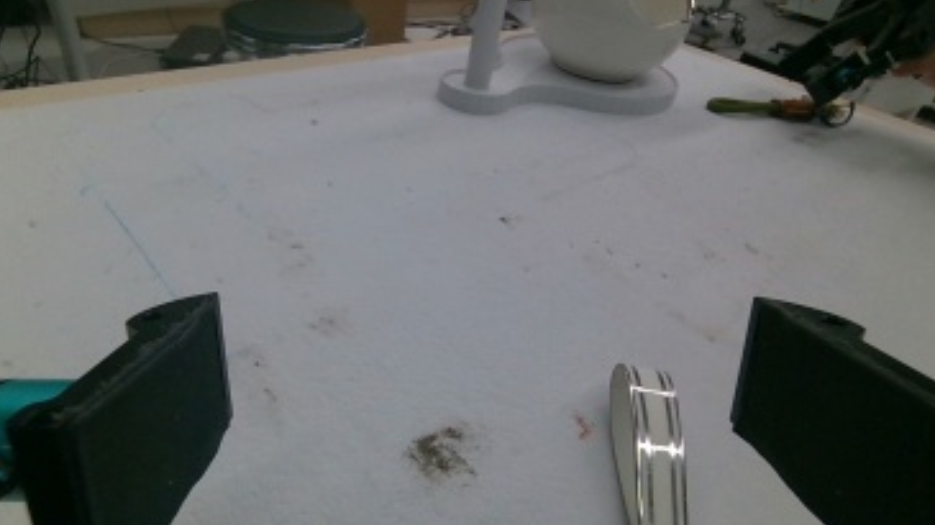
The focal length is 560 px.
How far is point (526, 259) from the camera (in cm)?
28.5
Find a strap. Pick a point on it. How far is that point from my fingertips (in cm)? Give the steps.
Where the fingertips would meet: at (472, 326), depth ~ 11.4 cm
Strap: at (651, 469), depth ~ 17.7 cm
Ahead = object depth - fingertip depth = 17.7 - 11.4 = 6.3 cm
Right of the fingertips ~ 6.3 cm
Down from the fingertips ~ 5.0 cm
Distance = sqrt(ahead**2 + right**2 + down**2) = sqrt(6.3**2 + 6.3**2 + 5.0**2) = 10.2 cm
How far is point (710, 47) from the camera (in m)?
3.256
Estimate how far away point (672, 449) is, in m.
0.181
